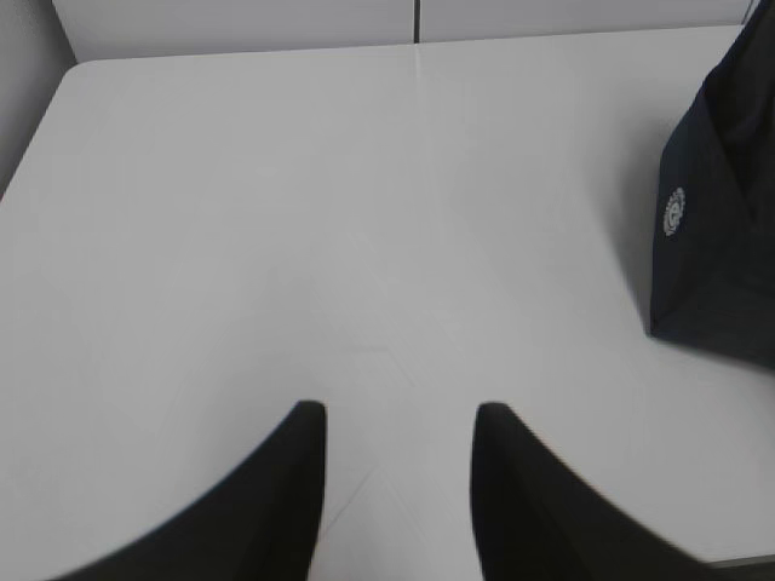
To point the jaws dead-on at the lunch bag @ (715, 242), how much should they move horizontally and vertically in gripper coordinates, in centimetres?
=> Go 19.0cm to the right and 3.6cm down.
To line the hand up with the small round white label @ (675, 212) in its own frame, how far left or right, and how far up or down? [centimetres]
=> Go 19.6cm to the right and 3.6cm down.
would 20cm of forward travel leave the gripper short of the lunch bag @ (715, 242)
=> Yes.
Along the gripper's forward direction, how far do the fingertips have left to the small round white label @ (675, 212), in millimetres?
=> 307mm or so.
